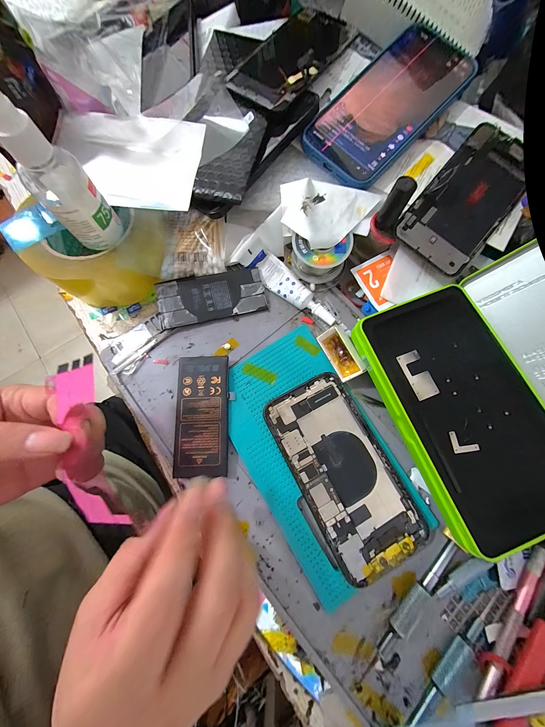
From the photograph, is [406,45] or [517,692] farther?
[406,45]

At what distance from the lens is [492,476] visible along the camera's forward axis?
0.174 m

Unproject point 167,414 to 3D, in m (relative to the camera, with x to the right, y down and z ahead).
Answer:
(-0.093, 0.045, 0.207)

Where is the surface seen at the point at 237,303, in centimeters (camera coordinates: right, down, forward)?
(-3.4, -5.8, 22.9)

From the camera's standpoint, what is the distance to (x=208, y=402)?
203 mm

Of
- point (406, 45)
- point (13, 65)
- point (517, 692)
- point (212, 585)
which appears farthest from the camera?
point (406, 45)

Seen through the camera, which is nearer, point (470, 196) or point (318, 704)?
point (318, 704)

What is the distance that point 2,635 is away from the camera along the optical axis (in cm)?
17.8

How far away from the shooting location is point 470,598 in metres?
0.181

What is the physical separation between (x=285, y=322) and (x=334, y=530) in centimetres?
18.1

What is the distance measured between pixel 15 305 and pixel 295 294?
1.495 meters

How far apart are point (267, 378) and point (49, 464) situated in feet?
0.615

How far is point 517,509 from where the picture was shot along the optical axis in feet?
0.544

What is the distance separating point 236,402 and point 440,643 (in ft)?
0.766

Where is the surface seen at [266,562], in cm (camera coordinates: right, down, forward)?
(-0.5, 15.5, 18.3)

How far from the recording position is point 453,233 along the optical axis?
0.703ft

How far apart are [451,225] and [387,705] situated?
1.235 ft

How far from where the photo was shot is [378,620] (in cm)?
17.4

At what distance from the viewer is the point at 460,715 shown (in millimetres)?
155

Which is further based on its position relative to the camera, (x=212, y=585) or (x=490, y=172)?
(x=490, y=172)

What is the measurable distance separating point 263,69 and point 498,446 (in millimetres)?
459

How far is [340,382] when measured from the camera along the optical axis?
0.209m

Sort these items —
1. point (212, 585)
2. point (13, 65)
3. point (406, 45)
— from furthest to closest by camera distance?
1. point (406, 45)
2. point (13, 65)
3. point (212, 585)
